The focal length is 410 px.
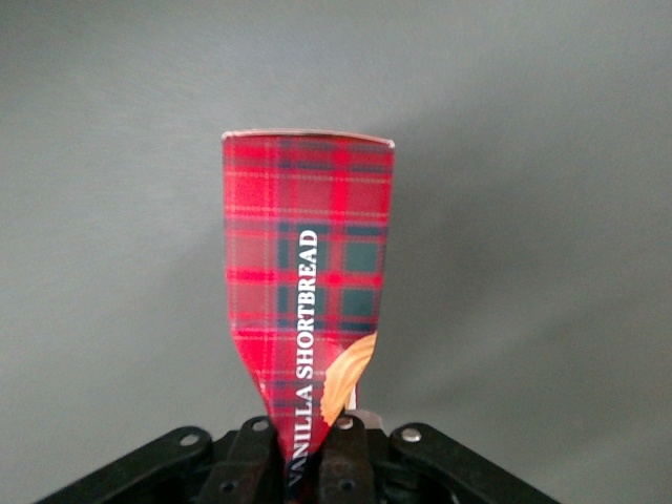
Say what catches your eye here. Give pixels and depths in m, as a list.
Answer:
- box (309, 240): 0.100 m

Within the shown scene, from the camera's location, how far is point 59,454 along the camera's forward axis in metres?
0.33

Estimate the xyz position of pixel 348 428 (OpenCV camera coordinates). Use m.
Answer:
(0.003, 0.048, 0.114)

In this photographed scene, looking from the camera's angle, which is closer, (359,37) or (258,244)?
(258,244)

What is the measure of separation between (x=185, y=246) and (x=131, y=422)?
154 millimetres

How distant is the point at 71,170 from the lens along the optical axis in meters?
0.27

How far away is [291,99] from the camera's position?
0.874 feet

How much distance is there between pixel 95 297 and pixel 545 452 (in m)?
0.38

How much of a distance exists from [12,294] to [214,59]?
221 mm

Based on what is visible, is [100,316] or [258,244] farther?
[100,316]

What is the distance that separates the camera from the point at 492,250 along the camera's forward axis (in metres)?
0.30

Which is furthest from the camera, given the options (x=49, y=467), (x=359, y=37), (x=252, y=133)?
(x=49, y=467)

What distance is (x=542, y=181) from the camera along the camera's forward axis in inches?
11.31

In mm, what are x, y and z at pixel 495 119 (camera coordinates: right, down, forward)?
(106, -94, 275)

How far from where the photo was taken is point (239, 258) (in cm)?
10.1

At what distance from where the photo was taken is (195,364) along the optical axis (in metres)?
0.31

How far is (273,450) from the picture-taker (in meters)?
0.10

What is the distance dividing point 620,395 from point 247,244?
36.7 centimetres
